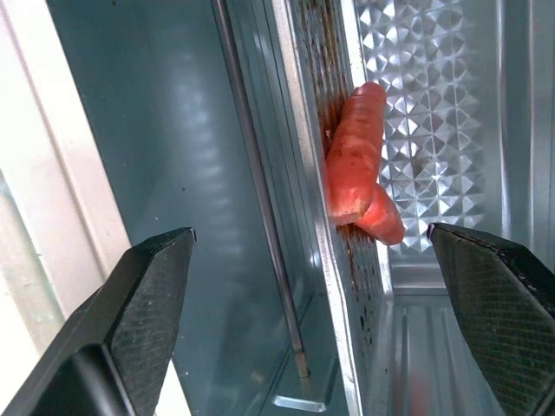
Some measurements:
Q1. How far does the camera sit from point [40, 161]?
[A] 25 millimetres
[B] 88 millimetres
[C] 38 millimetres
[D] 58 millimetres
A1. B

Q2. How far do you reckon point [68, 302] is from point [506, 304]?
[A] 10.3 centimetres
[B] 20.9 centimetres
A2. A

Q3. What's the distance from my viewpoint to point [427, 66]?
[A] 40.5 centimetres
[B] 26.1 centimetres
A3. B

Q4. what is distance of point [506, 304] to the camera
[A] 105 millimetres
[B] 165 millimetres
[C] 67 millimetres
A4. C

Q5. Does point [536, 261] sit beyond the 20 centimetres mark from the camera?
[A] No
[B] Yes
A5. A

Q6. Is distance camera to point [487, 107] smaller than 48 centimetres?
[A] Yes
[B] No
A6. A

